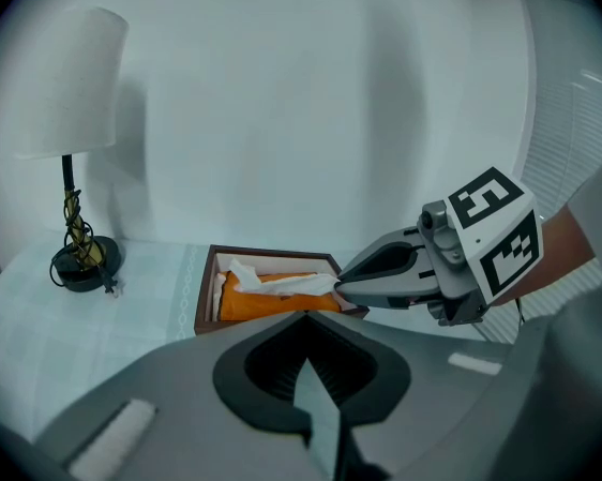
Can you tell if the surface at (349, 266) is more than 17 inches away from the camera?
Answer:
no
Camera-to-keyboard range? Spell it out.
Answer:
keyboard not found
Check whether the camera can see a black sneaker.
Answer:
no
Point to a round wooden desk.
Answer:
not in frame
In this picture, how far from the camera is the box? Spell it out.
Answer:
six inches
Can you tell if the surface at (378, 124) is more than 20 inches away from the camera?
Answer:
no
